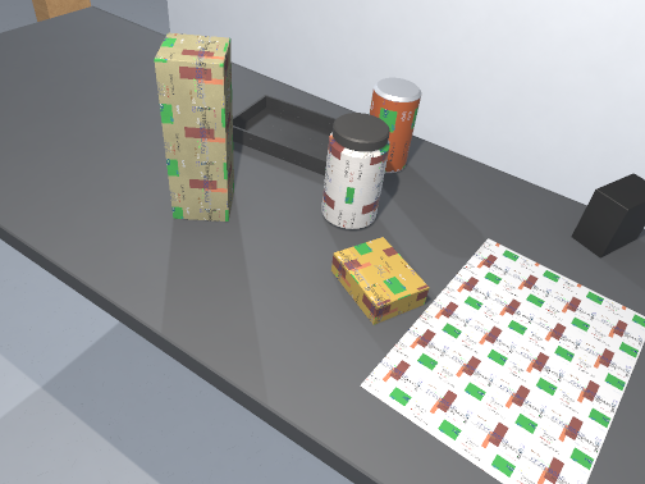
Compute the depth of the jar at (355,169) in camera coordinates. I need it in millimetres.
From the viewpoint of this photo, the jar at (355,169) is 649 millimeters away.
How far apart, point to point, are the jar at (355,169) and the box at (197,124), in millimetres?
Measured point to point, the jar at (355,169) and the box at (197,124) are 184 millimeters apart.
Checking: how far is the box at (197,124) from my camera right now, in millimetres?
Measured from the camera, the box at (197,124) is 614 millimeters away.
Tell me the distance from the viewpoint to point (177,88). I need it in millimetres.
From the viewpoint of this photo, point (177,88) is 586 millimeters away.
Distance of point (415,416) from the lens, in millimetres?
The distance between the lens and point (415,416) is 521 millimeters.
